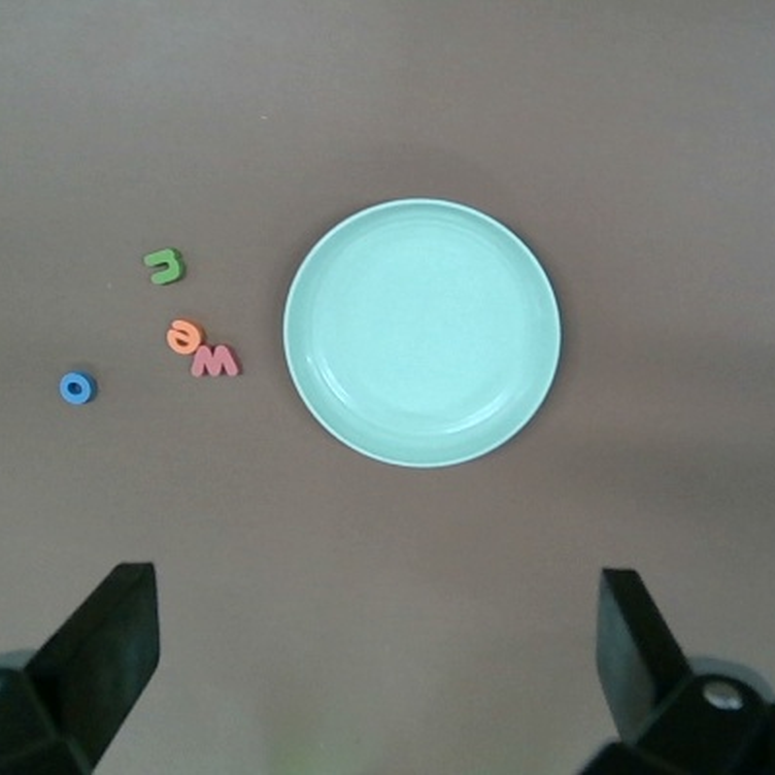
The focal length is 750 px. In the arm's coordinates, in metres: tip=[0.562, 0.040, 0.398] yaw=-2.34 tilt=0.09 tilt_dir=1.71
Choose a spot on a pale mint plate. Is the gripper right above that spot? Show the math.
Pale mint plate: at (422, 313)
Spot straight below the gripper: (444, 291)
Offset right in the picture ≈ -0.017 m
Offset up in the picture ≈ -0.016 m
Picture right, in the arm's axes = (cos(yaw), sin(yaw)) = (cos(-2.34), sin(-2.34)) = (-0.696, -0.718)
Picture up, in the arm's axes = (-sin(yaw), cos(yaw)) = (0.718, -0.696)
Move = offset right · picture right + offset up · picture up = -0.017 · (-0.696, -0.718) + (-0.016) · (0.718, -0.696) = (0.000, 0.023) m
Target = tip + move = (0.562, 0.040) + (0.000, 0.023) = (0.562, 0.063) m
Distance to move = √(0.000² + 0.023²) = 0.023 m
Lined up (within 0.02 m)? 0.023 ≥ 0.02, so no
